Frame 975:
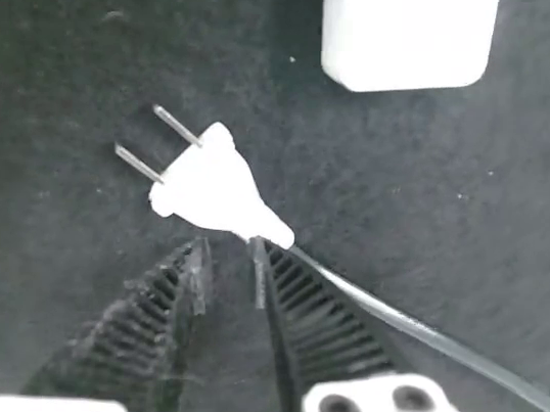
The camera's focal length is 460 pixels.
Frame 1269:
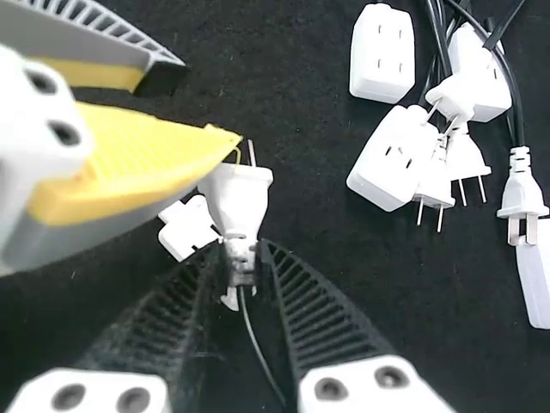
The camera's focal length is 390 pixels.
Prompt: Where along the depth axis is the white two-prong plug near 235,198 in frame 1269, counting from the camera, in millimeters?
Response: 136

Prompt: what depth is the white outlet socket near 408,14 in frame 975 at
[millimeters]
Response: 89

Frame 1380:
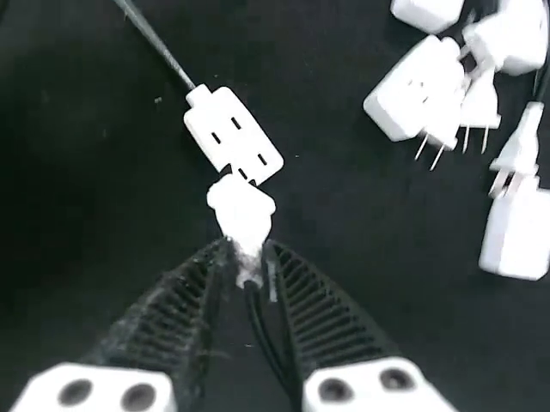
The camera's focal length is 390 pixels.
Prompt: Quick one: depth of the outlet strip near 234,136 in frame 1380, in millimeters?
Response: 191

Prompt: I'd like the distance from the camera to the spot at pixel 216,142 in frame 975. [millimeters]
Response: 111

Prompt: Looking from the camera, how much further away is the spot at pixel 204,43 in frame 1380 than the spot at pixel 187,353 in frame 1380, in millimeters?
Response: 116

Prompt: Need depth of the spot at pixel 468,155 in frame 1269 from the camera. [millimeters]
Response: 209

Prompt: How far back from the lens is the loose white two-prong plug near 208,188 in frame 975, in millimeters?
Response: 114

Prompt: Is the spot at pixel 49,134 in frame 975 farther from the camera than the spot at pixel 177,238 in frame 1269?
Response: Nope

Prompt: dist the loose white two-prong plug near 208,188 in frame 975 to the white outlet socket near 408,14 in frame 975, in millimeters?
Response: 58

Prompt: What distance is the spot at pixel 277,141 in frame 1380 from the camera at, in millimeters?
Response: 212

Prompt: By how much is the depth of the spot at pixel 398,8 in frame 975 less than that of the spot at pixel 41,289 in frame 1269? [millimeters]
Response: 87

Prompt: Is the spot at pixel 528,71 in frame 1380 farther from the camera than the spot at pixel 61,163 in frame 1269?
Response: Yep

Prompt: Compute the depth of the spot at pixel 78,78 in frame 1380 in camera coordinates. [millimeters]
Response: 191

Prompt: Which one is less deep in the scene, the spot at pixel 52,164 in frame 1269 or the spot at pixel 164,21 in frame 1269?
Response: spot at pixel 52,164 in frame 1269

